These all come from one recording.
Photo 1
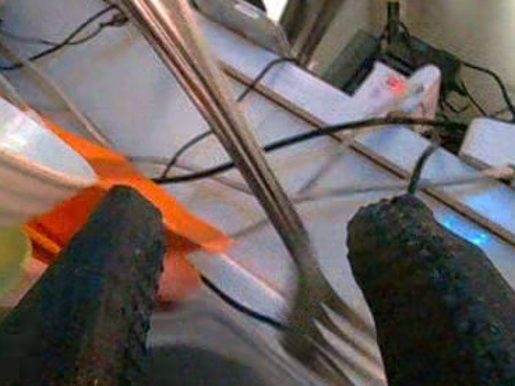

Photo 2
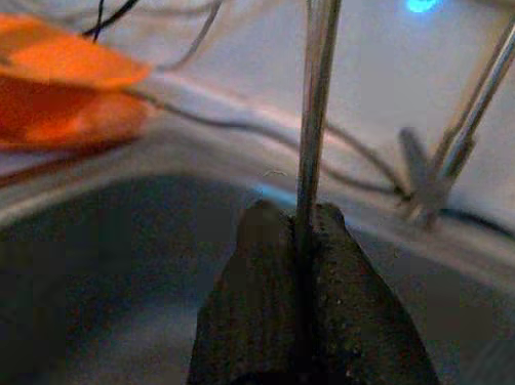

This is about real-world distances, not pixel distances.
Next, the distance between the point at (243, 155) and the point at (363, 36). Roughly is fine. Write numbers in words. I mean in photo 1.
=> Fifty-seven centimetres.
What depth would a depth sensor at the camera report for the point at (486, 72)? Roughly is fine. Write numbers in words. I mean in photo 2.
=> Thirty-three centimetres.
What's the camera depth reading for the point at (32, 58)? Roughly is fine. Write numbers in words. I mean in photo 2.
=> Thirty-seven centimetres.
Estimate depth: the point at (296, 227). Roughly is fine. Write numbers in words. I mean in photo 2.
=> Eight centimetres.
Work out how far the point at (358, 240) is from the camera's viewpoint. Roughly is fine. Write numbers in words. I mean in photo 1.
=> Ten centimetres.
